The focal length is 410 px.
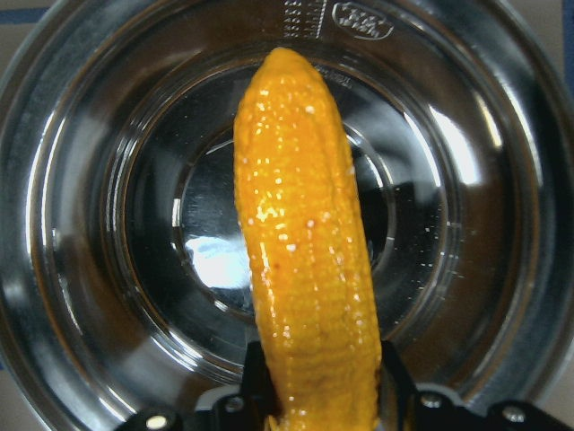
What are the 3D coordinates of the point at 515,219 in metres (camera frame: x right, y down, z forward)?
(0.097, 0.003, 0.181)

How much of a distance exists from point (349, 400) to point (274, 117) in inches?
3.74

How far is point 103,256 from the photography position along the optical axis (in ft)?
0.678

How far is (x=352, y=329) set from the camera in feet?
0.440

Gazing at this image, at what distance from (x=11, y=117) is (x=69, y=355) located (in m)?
0.099

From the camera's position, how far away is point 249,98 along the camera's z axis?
5.49 inches

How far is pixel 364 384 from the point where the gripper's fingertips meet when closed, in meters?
0.027

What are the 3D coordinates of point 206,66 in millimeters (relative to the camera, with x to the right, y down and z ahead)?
(-45, -76, 217)

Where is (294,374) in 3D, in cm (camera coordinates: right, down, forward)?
(0.1, 5.2, 13.3)

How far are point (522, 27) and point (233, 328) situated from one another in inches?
8.06

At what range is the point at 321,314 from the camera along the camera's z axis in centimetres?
13.2

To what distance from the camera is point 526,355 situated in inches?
6.61

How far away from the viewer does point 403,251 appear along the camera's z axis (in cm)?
24.0

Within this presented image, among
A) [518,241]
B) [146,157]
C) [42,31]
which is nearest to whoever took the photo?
[42,31]

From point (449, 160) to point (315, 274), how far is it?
11.6 centimetres

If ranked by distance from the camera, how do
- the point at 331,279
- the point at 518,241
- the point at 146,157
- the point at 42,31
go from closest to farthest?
the point at 331,279 → the point at 42,31 → the point at 518,241 → the point at 146,157

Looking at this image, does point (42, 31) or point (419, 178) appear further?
point (419, 178)

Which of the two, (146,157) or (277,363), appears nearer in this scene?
(277,363)

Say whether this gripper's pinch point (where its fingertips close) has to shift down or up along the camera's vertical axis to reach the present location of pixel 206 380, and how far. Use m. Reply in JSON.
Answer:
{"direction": "down", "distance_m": 0.029}

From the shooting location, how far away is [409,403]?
0.113 m

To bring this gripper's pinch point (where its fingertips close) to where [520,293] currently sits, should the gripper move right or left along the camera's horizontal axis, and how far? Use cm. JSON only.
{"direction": "right", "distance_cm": 8.6}

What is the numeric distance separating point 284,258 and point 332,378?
4.2 cm

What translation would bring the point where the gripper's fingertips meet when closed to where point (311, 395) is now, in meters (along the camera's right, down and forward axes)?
(-0.005, -0.001, -0.026)

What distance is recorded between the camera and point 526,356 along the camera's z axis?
168mm

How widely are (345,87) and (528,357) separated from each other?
15.6 centimetres

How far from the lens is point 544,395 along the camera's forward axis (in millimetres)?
161

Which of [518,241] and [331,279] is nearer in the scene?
[331,279]
